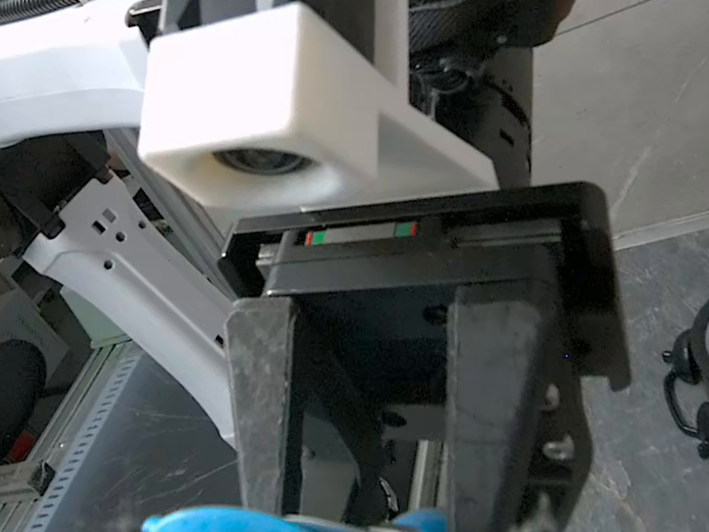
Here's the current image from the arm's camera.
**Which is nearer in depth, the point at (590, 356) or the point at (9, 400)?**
the point at (590, 356)

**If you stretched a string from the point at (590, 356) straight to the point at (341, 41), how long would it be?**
10.7 centimeters

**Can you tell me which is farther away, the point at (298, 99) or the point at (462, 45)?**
the point at (462, 45)

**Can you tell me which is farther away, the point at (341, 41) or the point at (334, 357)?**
the point at (334, 357)

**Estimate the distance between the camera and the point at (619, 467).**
50.3 centimeters

